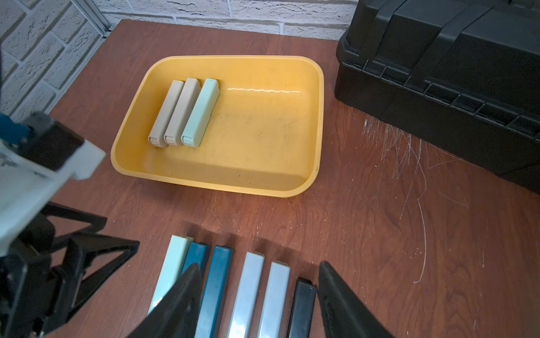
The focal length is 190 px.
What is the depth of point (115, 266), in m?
0.202
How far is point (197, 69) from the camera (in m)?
0.402
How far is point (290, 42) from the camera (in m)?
0.466
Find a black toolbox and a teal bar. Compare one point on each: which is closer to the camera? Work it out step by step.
Black toolbox: pixel (439, 62), depth ≈ 22.6 cm
Teal bar: pixel (199, 117), depth ≈ 36.9 cm
Depths: 22.6 < 36.9
Answer: black toolbox
